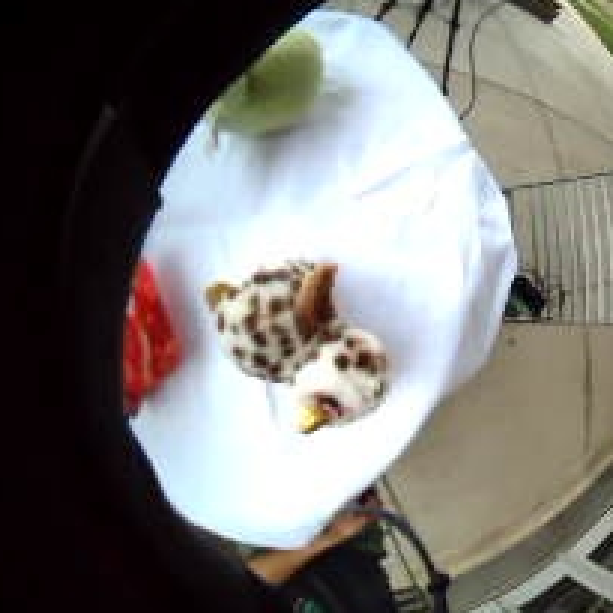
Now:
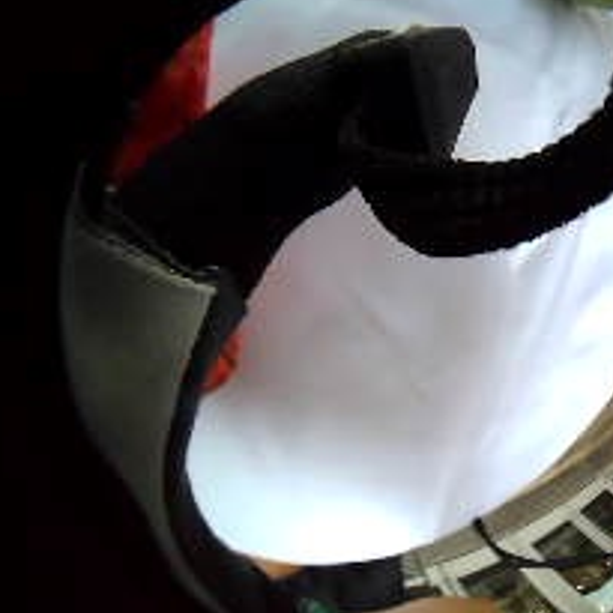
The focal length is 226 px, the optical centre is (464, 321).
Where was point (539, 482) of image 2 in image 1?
[576, 494]
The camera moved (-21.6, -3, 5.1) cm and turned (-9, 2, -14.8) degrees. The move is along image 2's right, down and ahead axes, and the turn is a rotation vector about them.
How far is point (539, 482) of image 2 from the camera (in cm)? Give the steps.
Match in image 1: (576, 494)
Lens distortion: too large to triangulate
Depth ≈ 208.2 cm
